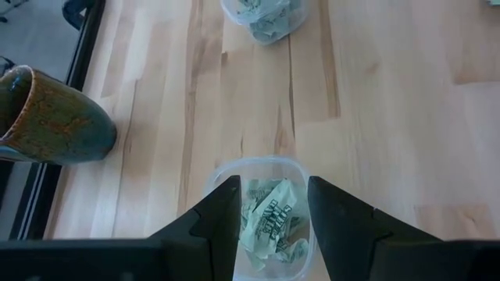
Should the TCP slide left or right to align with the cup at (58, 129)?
Left.
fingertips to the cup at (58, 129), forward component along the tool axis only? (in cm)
15.6 cm.
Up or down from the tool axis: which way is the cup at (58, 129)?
Down.
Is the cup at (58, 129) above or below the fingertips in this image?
Above.
